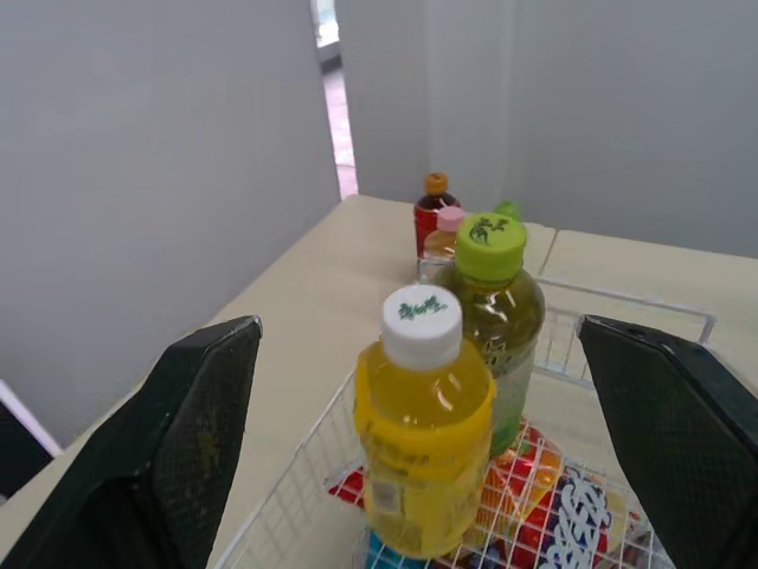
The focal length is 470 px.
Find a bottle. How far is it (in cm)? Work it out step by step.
Location: (424, 385)
Opposite edges: (354, 419), (491, 424)
Span in the image = √((491 - 354)² + (424 - 419)²) = 137 px
True span ≈ 5.7 cm
Depth = focal length × true span / span in the image = 470 × 5.7 / 137 = 19.6 cm
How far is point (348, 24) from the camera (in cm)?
89.0
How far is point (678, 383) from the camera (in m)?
0.07
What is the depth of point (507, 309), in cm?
21.8
